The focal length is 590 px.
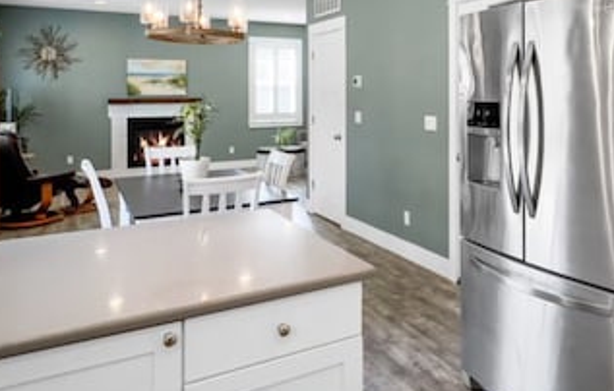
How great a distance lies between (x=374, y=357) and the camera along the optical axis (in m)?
3.09

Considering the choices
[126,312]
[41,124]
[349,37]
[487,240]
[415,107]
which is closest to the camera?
[126,312]

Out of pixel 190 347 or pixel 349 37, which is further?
pixel 349 37

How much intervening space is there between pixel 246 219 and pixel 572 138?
124 cm

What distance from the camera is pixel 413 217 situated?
4647 mm

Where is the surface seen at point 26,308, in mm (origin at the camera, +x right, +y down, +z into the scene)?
(-594, 242, 1444)

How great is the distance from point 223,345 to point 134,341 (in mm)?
198

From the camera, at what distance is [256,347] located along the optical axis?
1524 mm

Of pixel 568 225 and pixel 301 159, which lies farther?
pixel 301 159

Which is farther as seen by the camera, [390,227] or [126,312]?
[390,227]

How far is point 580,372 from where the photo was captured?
2.00 m

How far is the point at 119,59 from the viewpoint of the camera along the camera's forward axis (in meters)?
9.67

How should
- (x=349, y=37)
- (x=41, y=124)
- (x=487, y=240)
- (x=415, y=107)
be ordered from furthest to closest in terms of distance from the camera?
(x=41, y=124) → (x=349, y=37) → (x=415, y=107) → (x=487, y=240)

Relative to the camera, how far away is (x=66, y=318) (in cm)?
138

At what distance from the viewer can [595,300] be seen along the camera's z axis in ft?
6.29

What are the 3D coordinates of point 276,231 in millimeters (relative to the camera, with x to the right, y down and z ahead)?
(-93, 121, 2109)

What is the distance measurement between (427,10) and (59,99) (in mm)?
6882

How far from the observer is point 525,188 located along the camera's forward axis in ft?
7.11

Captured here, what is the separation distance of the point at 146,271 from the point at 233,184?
176 cm

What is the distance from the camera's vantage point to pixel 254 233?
2088 millimetres

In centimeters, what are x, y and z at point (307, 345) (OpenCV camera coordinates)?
(1, 39, 158)

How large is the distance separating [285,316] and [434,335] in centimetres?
197

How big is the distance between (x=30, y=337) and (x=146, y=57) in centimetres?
900
